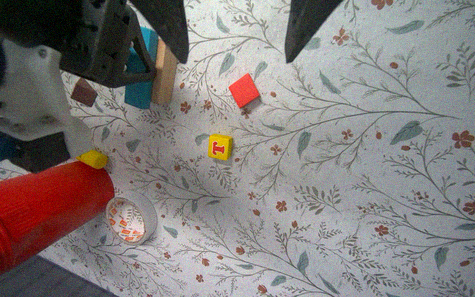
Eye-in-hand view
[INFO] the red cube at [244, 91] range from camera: 21.1cm.
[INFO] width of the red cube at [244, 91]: 3.1cm.
